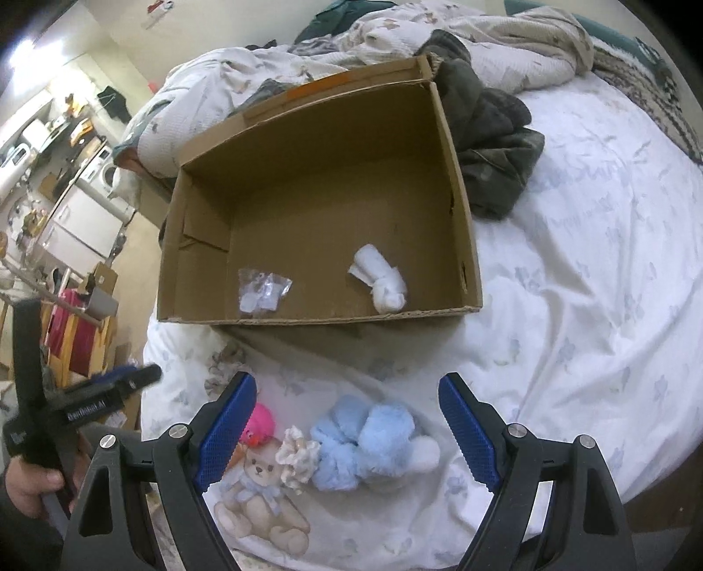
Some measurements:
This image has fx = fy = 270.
<question>What's the distance to pixel (227,404) from the camera position?</question>
<answer>approx. 8.7 cm</answer>
<question>How far is pixel (146,226) from me, looking through this camera?</question>
<answer>approx. 174.3 cm</answer>
<question>is pixel (445,276) closer than 10 cm to the camera
Write 1 for yes and 0 for no.</question>
<answer>0</answer>
